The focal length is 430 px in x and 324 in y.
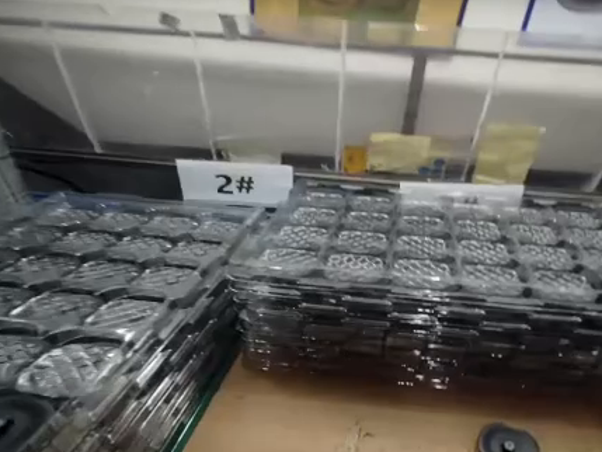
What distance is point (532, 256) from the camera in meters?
0.497

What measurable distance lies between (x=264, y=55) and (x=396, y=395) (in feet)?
2.111

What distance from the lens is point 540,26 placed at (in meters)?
0.605

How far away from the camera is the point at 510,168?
0.700 m

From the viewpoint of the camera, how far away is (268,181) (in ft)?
2.667

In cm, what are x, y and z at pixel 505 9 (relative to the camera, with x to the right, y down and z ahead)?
(31.4, -43.5, 66.5)

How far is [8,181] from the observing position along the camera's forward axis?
2.199 feet

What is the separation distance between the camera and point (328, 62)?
0.662 m

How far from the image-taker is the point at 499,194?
0.672m

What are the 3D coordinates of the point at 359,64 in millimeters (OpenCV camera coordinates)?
(90, -310, 657)

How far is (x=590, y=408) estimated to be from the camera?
1.491ft

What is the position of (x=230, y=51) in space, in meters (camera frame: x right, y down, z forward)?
(-0.095, -0.333, 0.685)

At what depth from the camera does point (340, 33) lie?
641 millimetres
